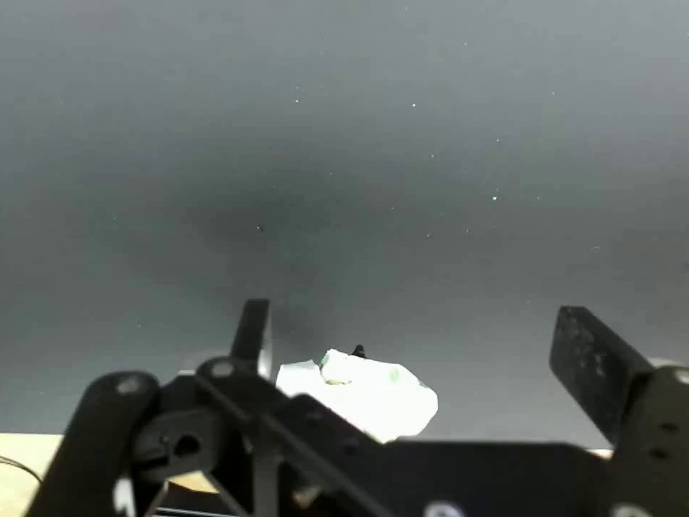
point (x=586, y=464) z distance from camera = 3.7 inches
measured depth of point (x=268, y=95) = 20.9 inches
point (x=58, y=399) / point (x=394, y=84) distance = 23.3 inches
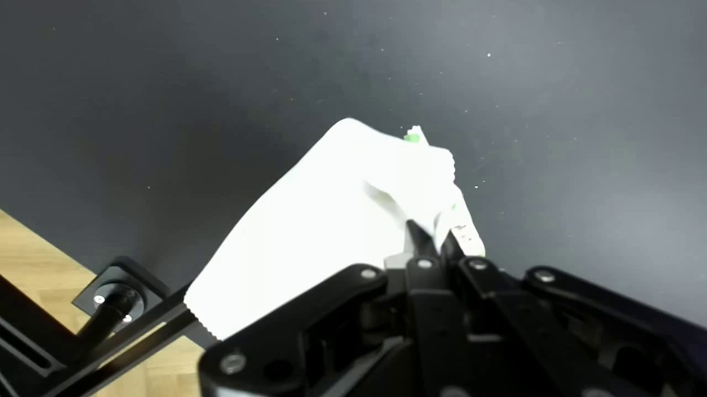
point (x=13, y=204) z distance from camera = 17.0 inches
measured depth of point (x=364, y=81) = 16.3 inches
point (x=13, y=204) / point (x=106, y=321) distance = 6.2 inches
